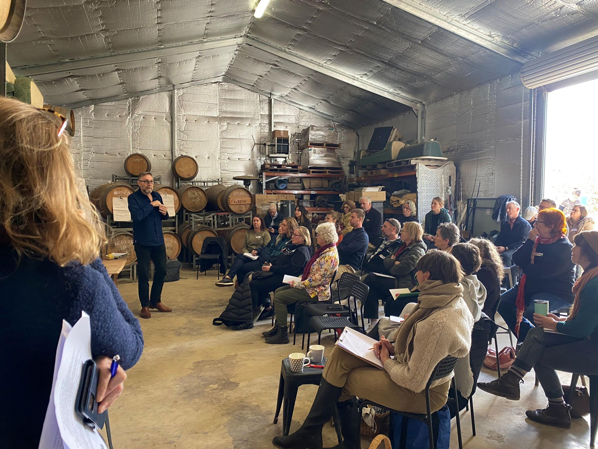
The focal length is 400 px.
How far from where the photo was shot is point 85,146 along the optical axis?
359 inches

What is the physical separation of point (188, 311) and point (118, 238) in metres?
2.87

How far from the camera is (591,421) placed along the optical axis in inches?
99.8

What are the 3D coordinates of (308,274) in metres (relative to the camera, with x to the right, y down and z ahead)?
(0.10, 0.54, 4.31)

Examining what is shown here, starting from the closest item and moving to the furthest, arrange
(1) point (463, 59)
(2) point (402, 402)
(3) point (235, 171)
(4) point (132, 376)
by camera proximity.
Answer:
(2) point (402, 402) → (4) point (132, 376) → (1) point (463, 59) → (3) point (235, 171)

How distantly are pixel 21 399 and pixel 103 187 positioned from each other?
302 inches

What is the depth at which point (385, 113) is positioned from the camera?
991 centimetres

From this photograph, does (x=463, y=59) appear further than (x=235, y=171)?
No

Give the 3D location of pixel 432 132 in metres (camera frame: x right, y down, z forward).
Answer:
(2.84, -1.95, 8.52)

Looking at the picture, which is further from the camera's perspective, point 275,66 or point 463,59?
point 275,66

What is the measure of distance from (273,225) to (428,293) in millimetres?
5740

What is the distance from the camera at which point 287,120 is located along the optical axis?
35.5 feet

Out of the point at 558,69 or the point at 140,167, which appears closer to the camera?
the point at 558,69

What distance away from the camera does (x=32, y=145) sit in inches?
29.8

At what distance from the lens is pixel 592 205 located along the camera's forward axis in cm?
561

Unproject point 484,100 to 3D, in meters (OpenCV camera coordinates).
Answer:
(3.26, -2.17, 7.04)

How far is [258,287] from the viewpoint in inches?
195

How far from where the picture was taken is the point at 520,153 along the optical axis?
6.33m

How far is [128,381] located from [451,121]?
23.6 feet

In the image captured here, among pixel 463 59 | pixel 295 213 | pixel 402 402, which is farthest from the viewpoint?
pixel 295 213

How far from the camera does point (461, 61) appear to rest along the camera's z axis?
656cm

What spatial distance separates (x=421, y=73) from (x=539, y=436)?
6.33 m

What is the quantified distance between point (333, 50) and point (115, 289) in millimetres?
7361
